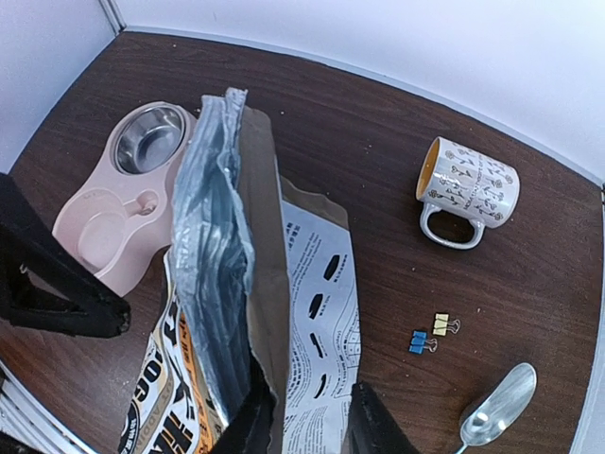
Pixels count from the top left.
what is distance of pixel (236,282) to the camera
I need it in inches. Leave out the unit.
3.7

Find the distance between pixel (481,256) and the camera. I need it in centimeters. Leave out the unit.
39.3

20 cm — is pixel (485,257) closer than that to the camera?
No.

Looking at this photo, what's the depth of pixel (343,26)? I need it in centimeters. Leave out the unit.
46.5

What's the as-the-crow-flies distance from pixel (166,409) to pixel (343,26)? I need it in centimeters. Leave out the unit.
55.9

